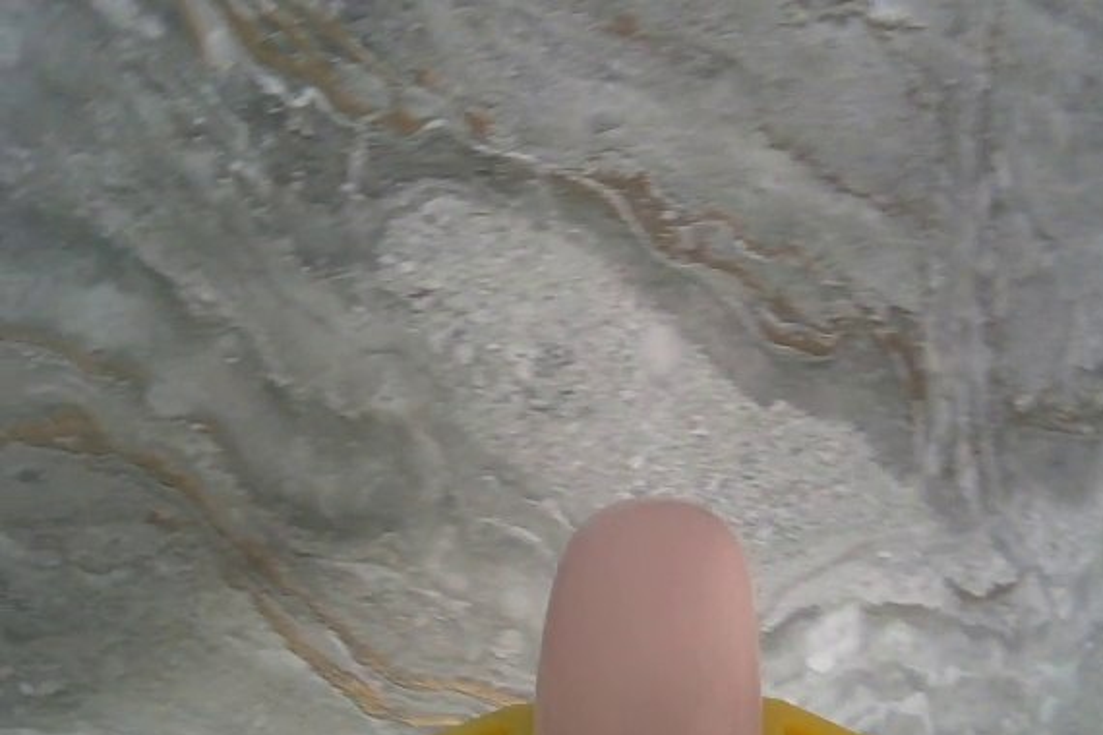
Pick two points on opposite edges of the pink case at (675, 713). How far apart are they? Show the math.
True size ≈ 2.0 cm
Edge pixels: (534, 709), (760, 717)
Size in the image = √((760 - 534)² + (717 - 709)²) = 226 px
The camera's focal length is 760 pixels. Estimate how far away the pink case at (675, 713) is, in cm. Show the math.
Depth = focal length · true size / size in the image = 760 · 2.0 / 226 = 6.7 cm
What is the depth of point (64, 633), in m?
0.110
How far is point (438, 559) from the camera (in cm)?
14.3
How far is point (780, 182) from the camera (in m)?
0.201
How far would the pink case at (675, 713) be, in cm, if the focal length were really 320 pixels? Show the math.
Depth = focal length · true size / size in the image = 320 · 2.0 / 226 = 2.8 cm
